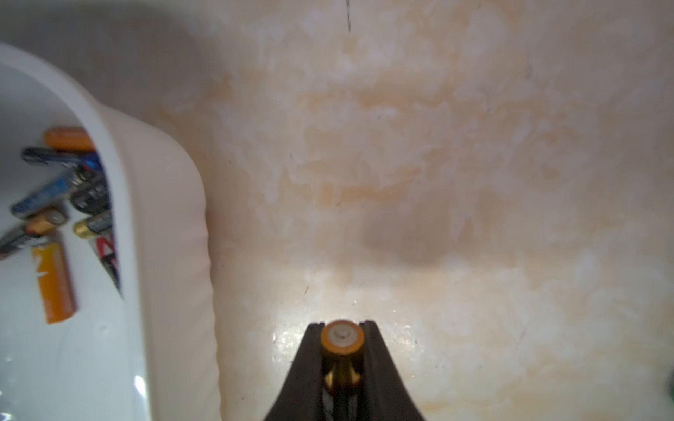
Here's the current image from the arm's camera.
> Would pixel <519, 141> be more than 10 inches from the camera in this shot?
nope
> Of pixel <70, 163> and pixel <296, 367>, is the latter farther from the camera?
nope
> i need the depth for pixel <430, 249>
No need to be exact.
6 inches
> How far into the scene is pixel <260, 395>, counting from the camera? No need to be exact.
6 inches
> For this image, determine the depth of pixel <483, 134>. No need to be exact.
5 inches
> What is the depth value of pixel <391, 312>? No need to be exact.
6 inches
